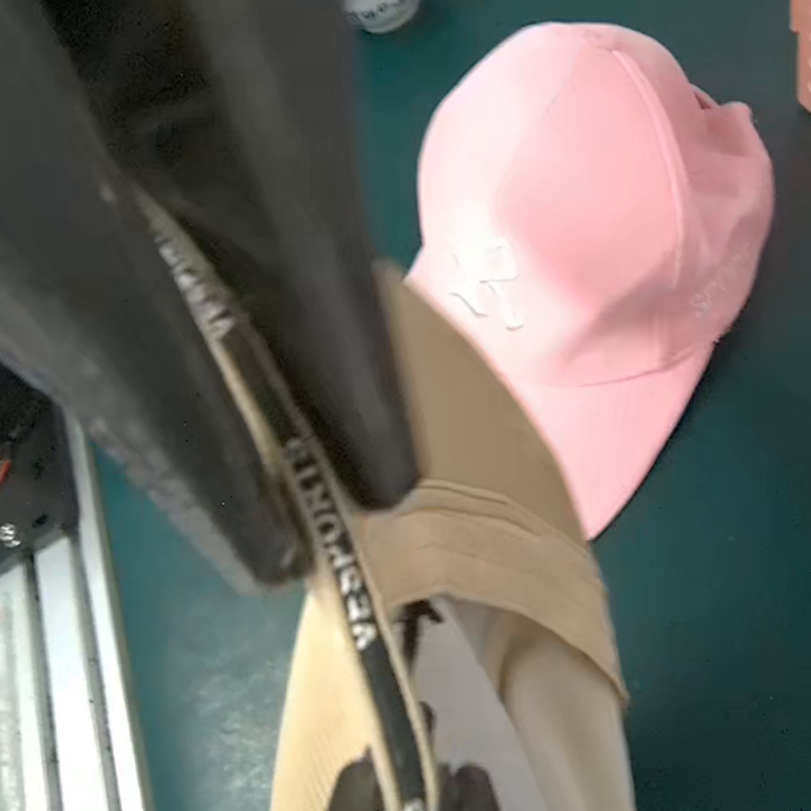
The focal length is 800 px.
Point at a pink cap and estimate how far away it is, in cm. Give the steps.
Pixel: (597, 188)
Edge pixels: (419, 176), (715, 341)
Size in the image = √((715 − 419)² + (341 − 176)²) = 339 px
Actual size ≈ 15.4 cm
Depth = focal length × actual size ÷ size in the image = 800 × 15.4 ÷ 339 = 36.3 cm
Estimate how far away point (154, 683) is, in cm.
40.4
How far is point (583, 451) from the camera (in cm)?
37.4
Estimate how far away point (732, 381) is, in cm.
38.8
